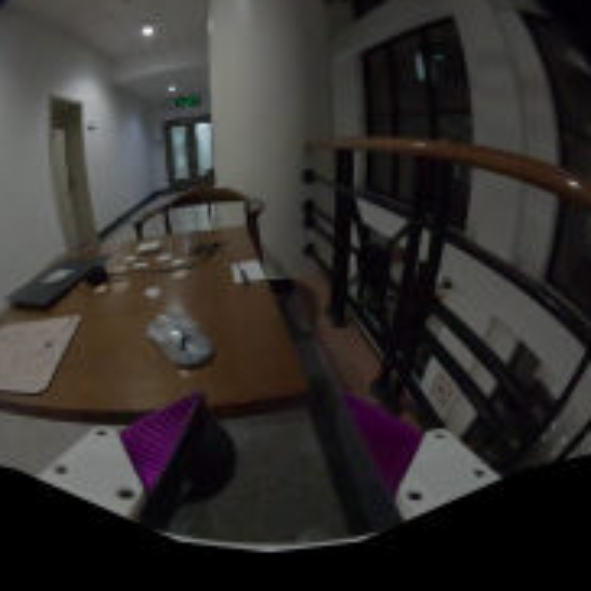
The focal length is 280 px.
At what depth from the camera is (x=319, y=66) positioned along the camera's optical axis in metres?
1.376

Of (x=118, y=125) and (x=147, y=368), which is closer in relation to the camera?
(x=147, y=368)

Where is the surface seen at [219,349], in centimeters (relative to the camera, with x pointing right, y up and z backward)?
(-10.5, -7.4, -37.9)

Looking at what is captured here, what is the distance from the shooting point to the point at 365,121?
5.143 metres

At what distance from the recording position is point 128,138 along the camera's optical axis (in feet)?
13.711

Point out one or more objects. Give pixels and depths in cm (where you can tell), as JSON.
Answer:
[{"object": "paper sheet", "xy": [24, 352]}, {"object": "grey mouse", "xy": [180, 339], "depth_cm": 35.6}, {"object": "wooden handrail", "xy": [478, 157], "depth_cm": 38.2}, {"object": "long wooden table", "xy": [108, 365], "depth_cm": 33.2}, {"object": "door", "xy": [73, 170], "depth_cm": 265.0}]

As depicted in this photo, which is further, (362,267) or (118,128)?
(118,128)

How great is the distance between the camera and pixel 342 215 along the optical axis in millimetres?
1239

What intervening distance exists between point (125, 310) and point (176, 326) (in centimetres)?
16.5

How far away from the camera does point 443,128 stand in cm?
354.9

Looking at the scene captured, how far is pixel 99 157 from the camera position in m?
3.145

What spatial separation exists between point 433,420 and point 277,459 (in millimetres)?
594

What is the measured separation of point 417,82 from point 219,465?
5769 millimetres

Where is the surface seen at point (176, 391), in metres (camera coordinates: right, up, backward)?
(-0.140, -0.116, -0.306)

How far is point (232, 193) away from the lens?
147.4 cm

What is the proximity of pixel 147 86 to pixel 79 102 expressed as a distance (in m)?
2.229

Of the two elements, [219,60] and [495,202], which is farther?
[495,202]

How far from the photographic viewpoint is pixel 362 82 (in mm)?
4703
